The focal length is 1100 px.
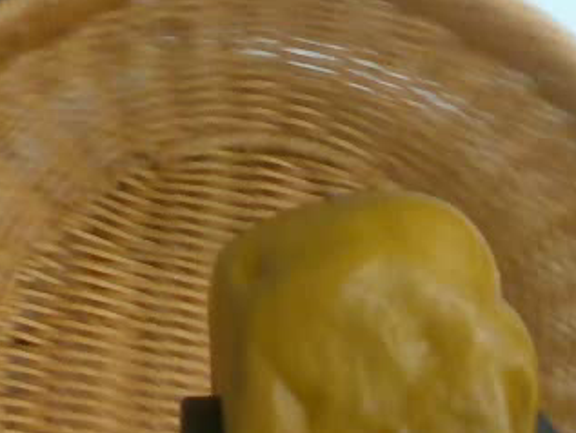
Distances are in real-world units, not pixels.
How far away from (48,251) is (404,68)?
5.45 inches

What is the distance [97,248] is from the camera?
38.7 cm

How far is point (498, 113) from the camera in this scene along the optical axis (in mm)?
373

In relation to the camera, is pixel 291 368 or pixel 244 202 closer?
pixel 291 368

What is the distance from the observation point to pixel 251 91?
0.393 meters

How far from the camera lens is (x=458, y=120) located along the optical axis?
0.380 metres

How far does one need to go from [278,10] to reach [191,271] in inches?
3.77

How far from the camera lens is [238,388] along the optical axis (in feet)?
0.492

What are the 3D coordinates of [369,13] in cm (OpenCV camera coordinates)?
(2.7, -6.8, 37.6)

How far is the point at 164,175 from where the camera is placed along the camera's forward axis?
1.282 ft

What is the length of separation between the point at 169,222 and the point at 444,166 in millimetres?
97

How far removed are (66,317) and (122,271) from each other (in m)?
0.026

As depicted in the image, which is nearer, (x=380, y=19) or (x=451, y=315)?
(x=451, y=315)

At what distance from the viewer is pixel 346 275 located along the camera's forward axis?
0.495 ft

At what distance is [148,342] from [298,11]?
0.125 m

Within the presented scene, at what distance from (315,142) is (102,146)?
0.076 metres

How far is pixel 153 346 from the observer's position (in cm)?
38.0

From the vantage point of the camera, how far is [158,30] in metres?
0.379

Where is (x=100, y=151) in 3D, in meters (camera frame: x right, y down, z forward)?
(-0.066, -0.023, 0.384)

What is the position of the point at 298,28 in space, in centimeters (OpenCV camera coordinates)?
(0.4, -6.5, 38.3)
